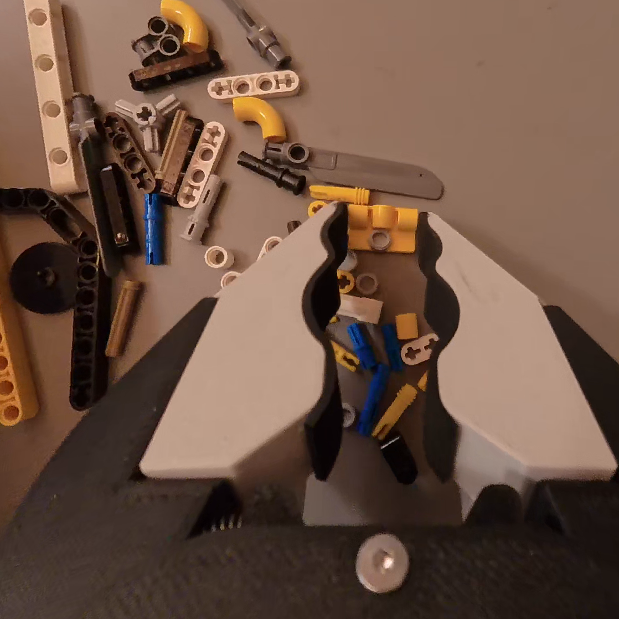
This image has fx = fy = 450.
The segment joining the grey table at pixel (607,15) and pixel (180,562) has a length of 204 mm.
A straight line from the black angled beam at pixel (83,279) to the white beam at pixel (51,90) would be 64 mm long.
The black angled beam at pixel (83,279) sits 161 mm from the camera.
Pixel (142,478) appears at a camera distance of 71 mm.
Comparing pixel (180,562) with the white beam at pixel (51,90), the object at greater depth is the white beam at pixel (51,90).
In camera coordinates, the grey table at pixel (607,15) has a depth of 139 mm.
